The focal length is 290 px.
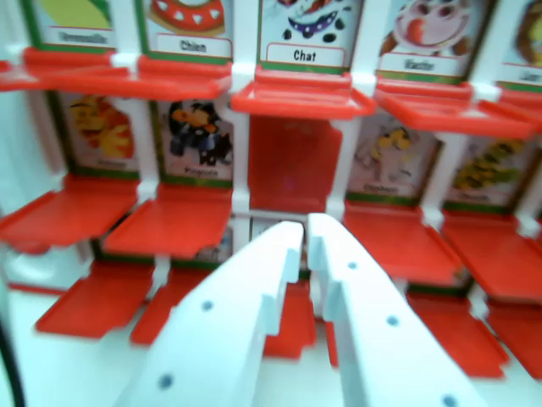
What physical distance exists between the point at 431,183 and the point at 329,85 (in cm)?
4.6

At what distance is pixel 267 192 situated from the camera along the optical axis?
96 mm

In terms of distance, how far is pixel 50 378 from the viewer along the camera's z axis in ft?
0.404

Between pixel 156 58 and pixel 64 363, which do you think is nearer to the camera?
pixel 156 58

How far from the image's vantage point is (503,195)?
0.097 metres

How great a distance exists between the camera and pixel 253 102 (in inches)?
1.96

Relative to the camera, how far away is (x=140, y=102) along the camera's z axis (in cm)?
8.5

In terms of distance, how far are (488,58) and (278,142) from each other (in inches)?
2.24

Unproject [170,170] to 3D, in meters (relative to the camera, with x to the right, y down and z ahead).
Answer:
(-0.036, -0.008, 0.102)

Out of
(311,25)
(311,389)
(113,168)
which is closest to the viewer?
(311,25)

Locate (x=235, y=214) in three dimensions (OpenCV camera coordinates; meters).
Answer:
(-0.013, 0.007, 0.103)

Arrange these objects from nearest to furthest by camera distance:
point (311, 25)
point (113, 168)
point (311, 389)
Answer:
point (311, 25)
point (113, 168)
point (311, 389)

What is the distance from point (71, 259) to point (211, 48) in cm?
9.7

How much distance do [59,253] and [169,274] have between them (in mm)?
43

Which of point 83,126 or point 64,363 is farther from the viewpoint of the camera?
point 64,363

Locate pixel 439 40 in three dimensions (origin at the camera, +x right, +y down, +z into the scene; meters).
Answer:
(0.042, -0.040, 0.075)

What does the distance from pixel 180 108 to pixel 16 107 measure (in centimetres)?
4.8

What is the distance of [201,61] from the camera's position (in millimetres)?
83

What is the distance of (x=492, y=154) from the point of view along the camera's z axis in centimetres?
9.0

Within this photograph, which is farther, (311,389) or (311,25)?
(311,389)

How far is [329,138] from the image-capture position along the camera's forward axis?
0.085 m

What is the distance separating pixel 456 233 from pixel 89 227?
106mm

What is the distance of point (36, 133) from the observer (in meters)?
0.090
